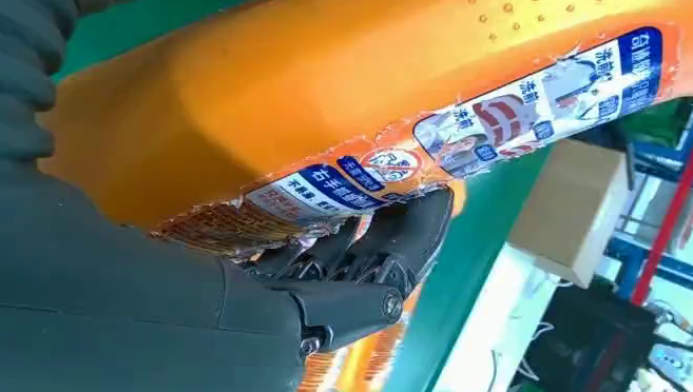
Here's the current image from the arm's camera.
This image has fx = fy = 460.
which farther the spot at pixel (643, 131) vs the spot at pixel (361, 374) = The spot at pixel (643, 131)
which farther the spot at pixel (366, 375) vs the spot at pixel (448, 257) = The spot at pixel (448, 257)
range the spot at pixel (643, 131) to the spot at pixel (448, 257) = 2559 mm
the spot at pixel (366, 375) to the spot at pixel (361, 374) straight line = 6 mm
